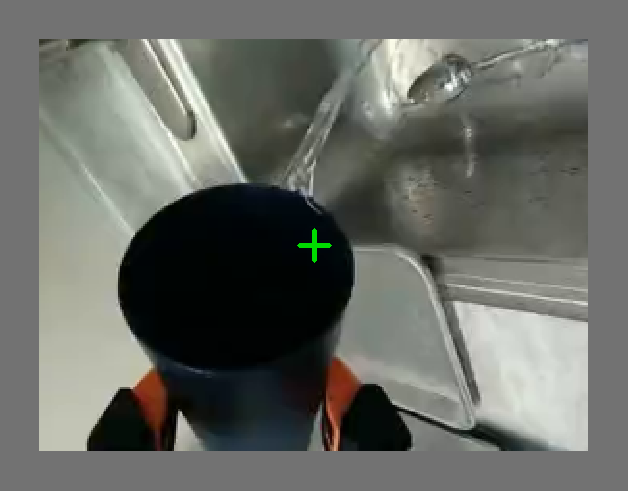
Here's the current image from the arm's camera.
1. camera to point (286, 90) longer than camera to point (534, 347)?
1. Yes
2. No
1
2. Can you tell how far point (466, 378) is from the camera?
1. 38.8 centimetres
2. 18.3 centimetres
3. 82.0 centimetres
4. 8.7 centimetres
1
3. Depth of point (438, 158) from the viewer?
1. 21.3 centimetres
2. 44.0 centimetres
2
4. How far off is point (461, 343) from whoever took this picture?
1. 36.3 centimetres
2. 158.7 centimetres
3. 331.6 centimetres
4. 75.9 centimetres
1
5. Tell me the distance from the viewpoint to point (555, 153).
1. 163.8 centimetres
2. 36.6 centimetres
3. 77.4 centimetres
2
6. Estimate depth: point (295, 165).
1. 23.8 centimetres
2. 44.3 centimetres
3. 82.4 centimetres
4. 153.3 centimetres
2
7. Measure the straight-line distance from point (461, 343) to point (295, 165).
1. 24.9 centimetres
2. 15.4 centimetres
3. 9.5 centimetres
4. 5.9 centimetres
1
